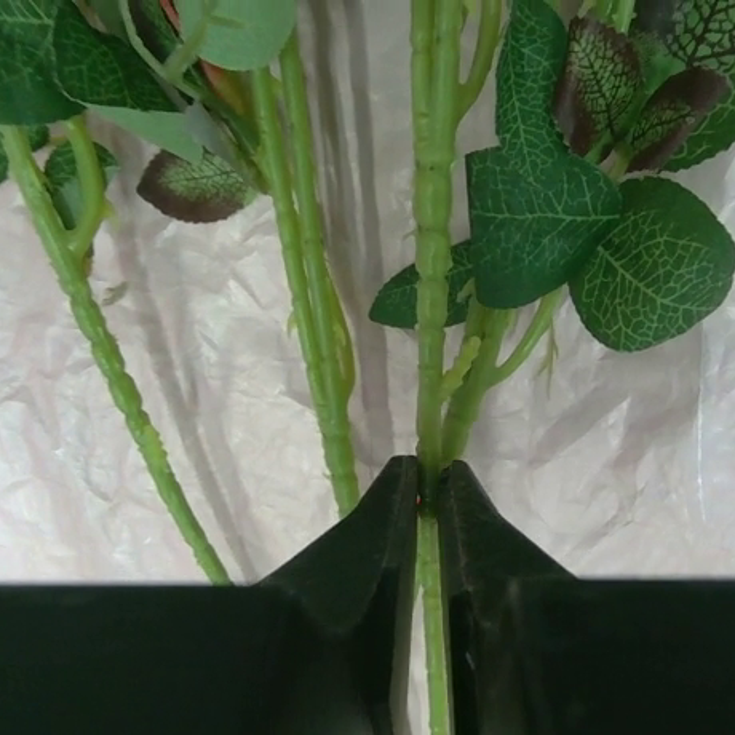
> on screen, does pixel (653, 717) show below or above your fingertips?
below
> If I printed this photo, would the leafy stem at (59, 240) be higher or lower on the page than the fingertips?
higher
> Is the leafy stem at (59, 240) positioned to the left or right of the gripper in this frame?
left
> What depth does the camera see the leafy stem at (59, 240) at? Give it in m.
0.138
